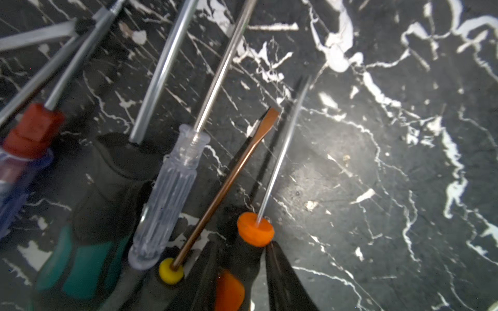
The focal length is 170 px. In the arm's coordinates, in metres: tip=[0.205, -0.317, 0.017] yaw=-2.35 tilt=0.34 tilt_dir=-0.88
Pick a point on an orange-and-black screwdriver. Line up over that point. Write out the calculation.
Orange-and-black screwdriver: at (256, 228)
Where the gripper would land: (243, 241)
Offset right in the image ≈ 0.006 m
Offset up in the image ≈ 0.015 m
Image right, in the arm's axes = (cos(yaw), sin(yaw)) = (cos(-2.35), sin(-2.35)) = (-0.703, -0.711)
Image up, in the arm's axes = (-sin(yaw), cos(yaw)) = (0.711, -0.703)
Move = offset right × image right + offset up × image up = 0.006 × (-0.703, -0.711) + 0.015 × (0.711, -0.703) = (0.006, -0.015) m
Target = tip + move = (0.205, -0.317) + (0.006, -0.015) = (0.211, -0.332) m
Distance to move = √(0.006² + (-0.015)²) = 0.016 m
Lined up before the move (within 0.02 m)? 0.016 < 0.02, so yes
